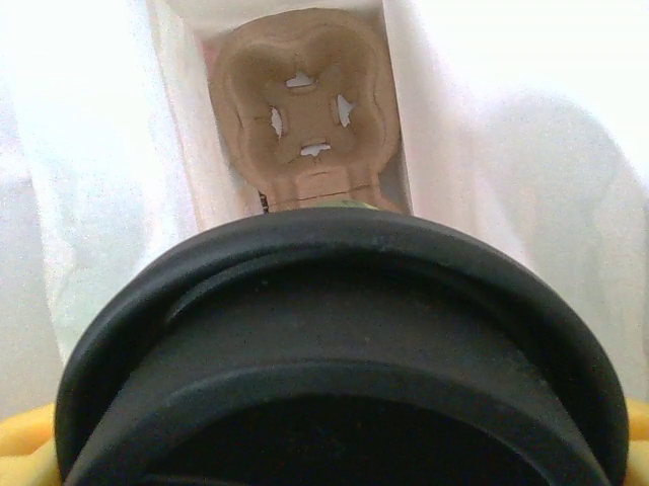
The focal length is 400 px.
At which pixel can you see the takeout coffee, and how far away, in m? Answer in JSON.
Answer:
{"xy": [335, 355], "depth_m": 0.044}

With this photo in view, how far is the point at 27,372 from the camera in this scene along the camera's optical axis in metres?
0.314

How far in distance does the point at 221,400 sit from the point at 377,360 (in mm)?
18

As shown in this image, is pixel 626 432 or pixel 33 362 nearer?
pixel 626 432

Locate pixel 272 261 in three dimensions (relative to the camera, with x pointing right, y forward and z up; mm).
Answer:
(-8, 58, -3)

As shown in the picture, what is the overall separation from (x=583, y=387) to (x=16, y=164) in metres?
0.356

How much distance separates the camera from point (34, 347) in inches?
12.26

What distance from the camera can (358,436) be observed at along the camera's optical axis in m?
0.047

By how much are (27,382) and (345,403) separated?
0.375m

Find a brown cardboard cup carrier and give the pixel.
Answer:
[304, 100]

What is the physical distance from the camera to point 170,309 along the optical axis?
0.203 feet

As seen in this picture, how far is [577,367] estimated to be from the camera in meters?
0.061

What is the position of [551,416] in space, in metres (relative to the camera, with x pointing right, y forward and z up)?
(0.028, 0.049, -0.022)

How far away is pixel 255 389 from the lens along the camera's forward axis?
4.4 cm

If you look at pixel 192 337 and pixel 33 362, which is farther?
pixel 33 362

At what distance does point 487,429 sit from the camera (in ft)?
0.148

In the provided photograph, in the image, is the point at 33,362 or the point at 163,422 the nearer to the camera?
the point at 163,422

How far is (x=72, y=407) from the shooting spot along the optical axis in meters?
0.061
